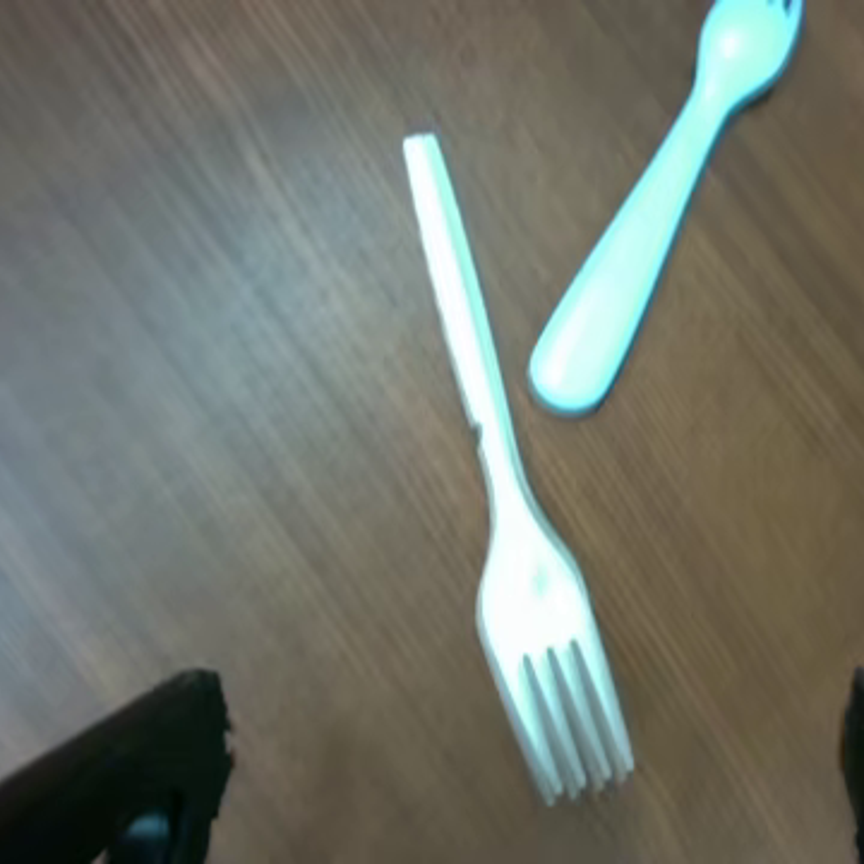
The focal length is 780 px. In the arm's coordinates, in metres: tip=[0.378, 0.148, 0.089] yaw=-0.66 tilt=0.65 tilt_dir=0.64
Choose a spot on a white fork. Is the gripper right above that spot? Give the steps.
White fork: at (541, 637)
Spot straight below the gripper: (452, 636)
Gap right in the picture ≈ 0.022 m
Gap up in the picture ≈ -0.001 m
Picture right, in the arm's axes = (cos(yaw), sin(yaw)) = (cos(-0.66), sin(-0.66)) = (0.790, -0.613)
Picture up, in the arm's axes = (-sin(yaw), cos(yaw)) = (0.613, 0.790)
Move = gap right * picture right + gap up * picture up = 0.022 * (0.790, -0.613) + (-0.001) * (0.613, 0.790) = (0.017, -0.014) m
Target = tip + move = (0.378, 0.148) + (0.017, -0.014) = (0.395, 0.134) m
Length of the move = sqrt(0.017^2 + (-0.014)^2) = 0.022 m
Lined up (within 0.02 m)? 0.022 >= 0.02, so no
